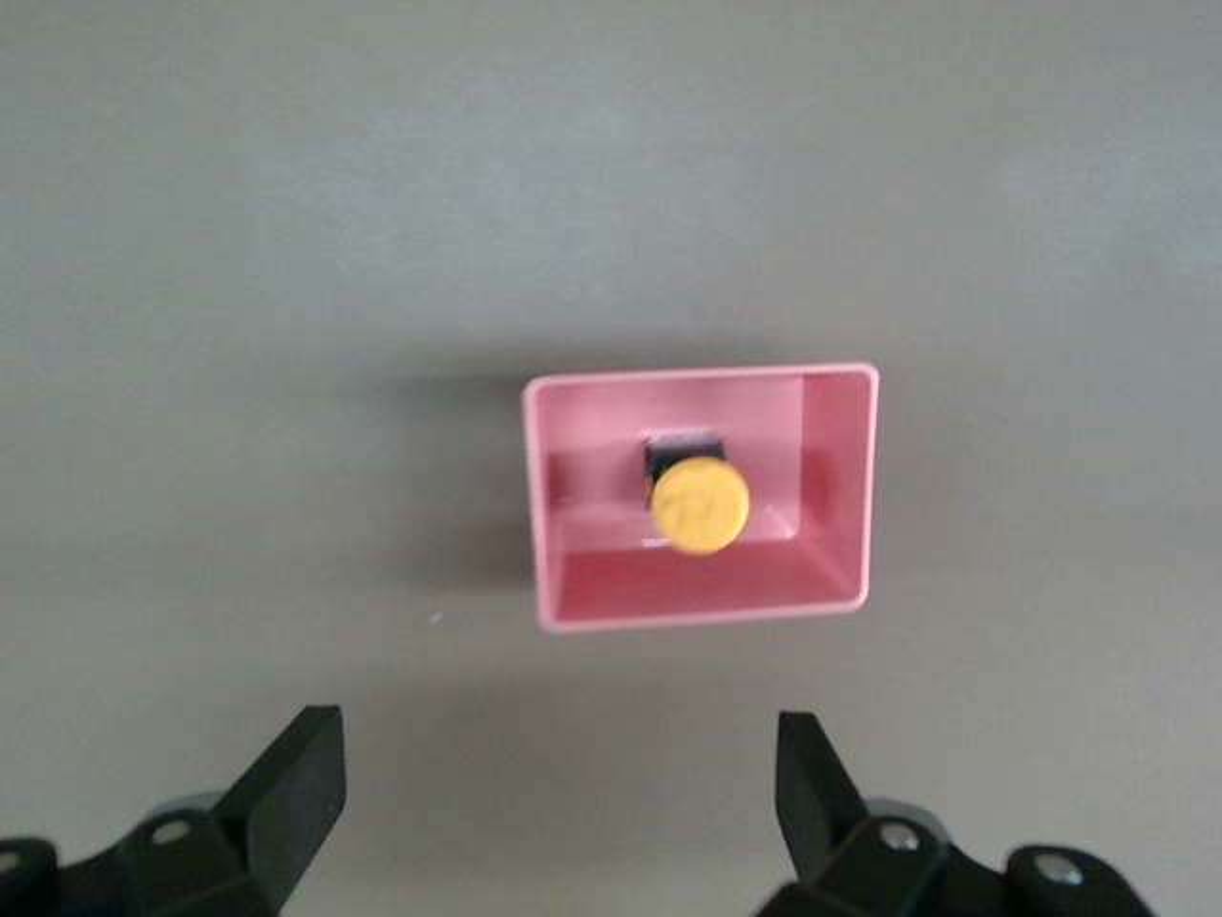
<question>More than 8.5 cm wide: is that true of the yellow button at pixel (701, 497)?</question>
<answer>no</answer>
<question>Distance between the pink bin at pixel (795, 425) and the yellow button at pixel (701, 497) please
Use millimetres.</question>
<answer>102 mm</answer>
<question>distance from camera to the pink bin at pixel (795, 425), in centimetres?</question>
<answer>37.2 cm</answer>
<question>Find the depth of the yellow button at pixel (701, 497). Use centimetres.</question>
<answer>29.3 cm</answer>
